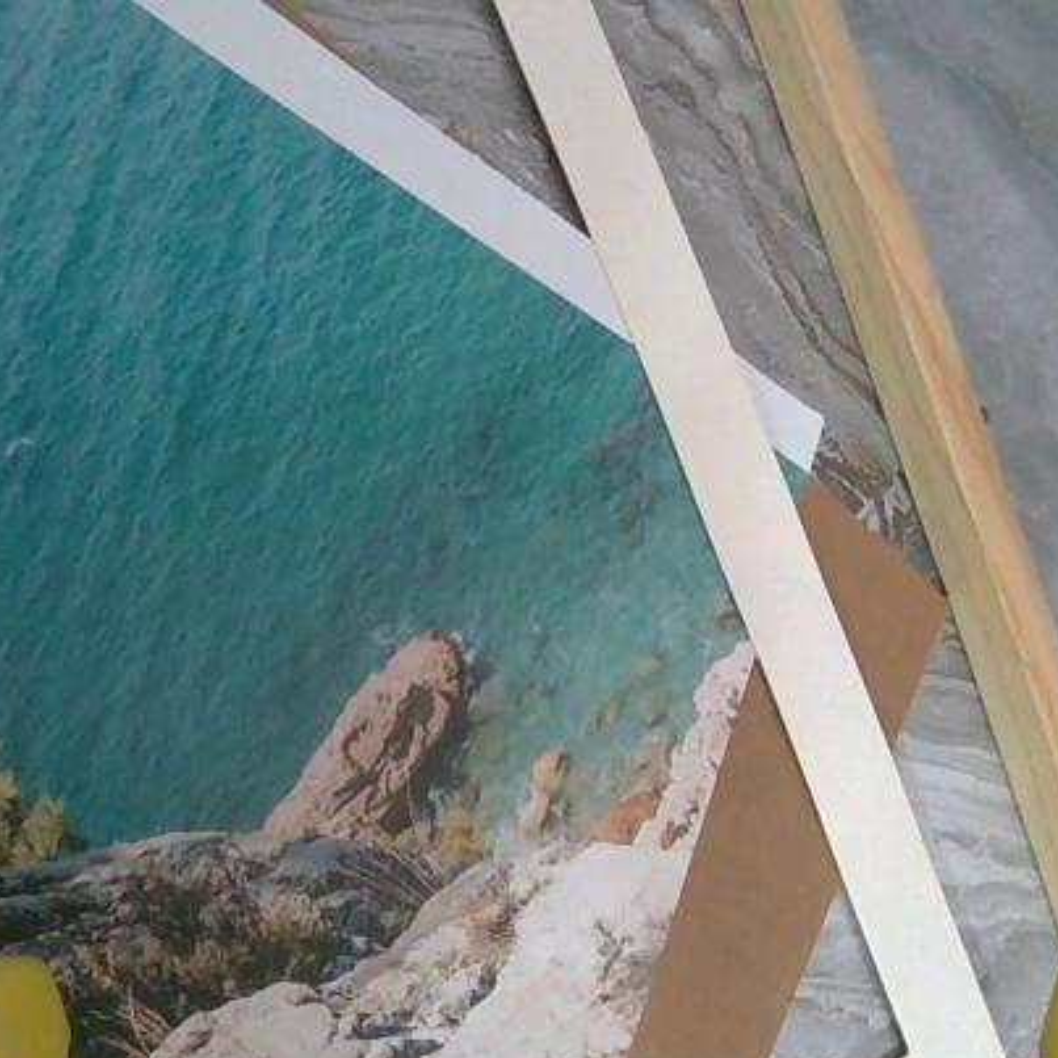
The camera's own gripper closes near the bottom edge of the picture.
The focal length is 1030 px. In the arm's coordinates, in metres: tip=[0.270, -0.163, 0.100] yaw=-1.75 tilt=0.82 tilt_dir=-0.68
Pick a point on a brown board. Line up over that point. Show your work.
Brown board: at (762, 865)
Going straight down, the gripper lands at: (317, 963)
Offset right in the picture ≈ 0.090 m
Offset up in the picture ≈ 0.016 m
Picture right, in the arm's axes = (cos(yaw), sin(yaw)) = (cos(-1.75), sin(-1.75)) = (-0.178, -0.984)
Picture up, in the arm's axes = (-sin(yaw), cos(yaw)) = (0.984, -0.178)
Move = offset right × picture right + offset up × picture up = 0.090 × (-0.178, -0.984) + 0.016 × (0.984, -0.178) = (0.000, -0.091) m
Target = tip + move = (0.270, -0.163) + (0.000, -0.091) = (0.270, -0.254) m
Distance to move = √(0.000² + (-0.091)²) = 0.091 m
Lined up before the move (within 0.02 m)? 0.091 ≥ 0.02, so no
